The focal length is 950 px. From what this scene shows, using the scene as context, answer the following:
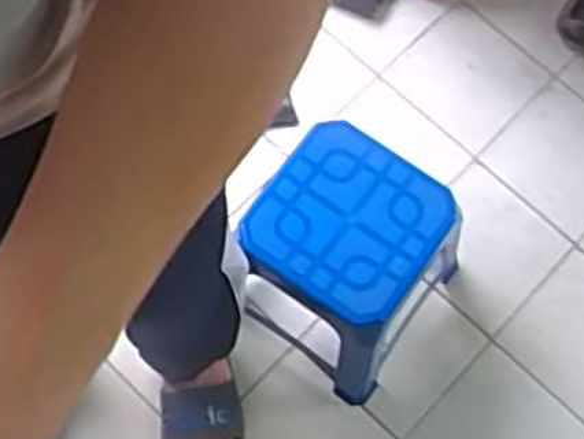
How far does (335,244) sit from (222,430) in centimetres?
29.7

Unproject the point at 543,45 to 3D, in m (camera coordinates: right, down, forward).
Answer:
(0.377, -0.259, 1.408)

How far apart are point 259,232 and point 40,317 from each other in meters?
0.720

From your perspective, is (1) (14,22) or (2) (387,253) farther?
(2) (387,253)

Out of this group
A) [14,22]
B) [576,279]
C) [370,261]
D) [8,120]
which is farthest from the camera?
[576,279]

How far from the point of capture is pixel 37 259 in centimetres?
37.9

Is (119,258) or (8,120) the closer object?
(119,258)

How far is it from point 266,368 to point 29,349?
0.879m

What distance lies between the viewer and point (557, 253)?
130.9 cm

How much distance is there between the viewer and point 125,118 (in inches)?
14.11

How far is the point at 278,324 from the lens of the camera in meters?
1.224

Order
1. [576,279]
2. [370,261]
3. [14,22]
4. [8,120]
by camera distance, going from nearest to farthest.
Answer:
[14,22], [8,120], [370,261], [576,279]

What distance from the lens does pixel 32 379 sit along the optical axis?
375 millimetres

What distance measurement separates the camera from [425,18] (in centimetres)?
143.1

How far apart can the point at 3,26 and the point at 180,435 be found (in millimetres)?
897

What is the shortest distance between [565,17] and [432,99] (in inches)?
9.13

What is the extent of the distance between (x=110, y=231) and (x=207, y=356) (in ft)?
2.814

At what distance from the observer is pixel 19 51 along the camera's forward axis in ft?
1.320

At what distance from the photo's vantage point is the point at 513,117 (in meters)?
1.391

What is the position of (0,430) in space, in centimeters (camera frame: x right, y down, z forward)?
(-11.4, 8.2, 37.3)

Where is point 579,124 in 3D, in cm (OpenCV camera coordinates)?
(41.6, -13.8, 135.5)

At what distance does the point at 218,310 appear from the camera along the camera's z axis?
1.106 m

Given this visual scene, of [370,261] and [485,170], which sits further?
[485,170]
